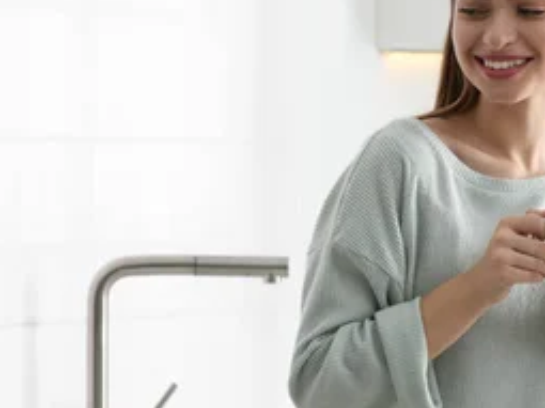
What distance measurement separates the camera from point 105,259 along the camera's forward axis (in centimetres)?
442

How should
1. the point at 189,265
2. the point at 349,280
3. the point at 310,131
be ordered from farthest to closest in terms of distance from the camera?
the point at 310,131
the point at 189,265
the point at 349,280

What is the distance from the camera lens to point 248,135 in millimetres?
4747

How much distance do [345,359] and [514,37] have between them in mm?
378

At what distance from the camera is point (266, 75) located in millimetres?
4786

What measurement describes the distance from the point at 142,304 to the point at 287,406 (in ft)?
1.47

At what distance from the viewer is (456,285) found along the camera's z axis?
312 centimetres

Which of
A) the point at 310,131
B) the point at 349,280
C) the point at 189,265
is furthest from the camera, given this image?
the point at 310,131

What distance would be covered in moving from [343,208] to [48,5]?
3.72ft

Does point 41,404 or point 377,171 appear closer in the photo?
point 377,171

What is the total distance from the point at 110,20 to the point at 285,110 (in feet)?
1.63

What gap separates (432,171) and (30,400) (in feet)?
3.78

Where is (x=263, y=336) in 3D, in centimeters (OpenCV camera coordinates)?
(-1, 20, 481)

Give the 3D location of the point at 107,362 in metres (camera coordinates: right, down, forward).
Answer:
(-0.22, 0.21, 4.21)

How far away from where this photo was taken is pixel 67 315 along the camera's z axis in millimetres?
4334

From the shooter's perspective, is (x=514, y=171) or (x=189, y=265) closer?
(x=514, y=171)

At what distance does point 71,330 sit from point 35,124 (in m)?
0.30

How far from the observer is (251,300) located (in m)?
4.77

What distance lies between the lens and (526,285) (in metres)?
3.28

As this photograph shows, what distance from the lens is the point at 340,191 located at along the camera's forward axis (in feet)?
10.8

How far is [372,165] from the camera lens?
325 centimetres

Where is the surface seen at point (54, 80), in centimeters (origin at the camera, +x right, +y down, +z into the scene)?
(-30, -17, 430)

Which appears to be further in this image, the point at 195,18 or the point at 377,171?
the point at 195,18
